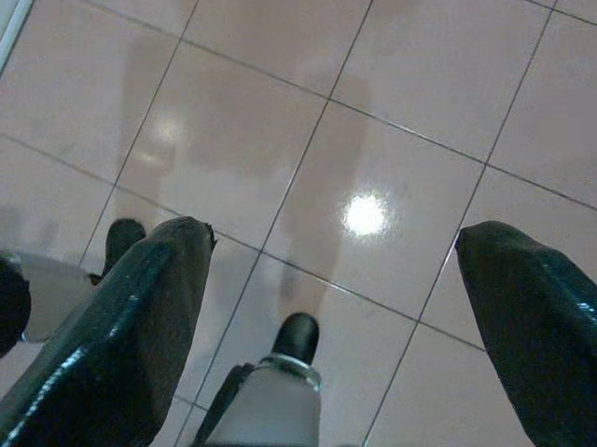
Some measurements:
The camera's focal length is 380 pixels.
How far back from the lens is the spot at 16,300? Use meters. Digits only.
0.32
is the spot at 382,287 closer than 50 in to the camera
yes
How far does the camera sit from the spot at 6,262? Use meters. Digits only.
0.32
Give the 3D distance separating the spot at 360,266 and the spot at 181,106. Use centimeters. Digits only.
41
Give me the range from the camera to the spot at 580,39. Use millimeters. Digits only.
650
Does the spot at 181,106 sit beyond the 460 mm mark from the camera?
yes
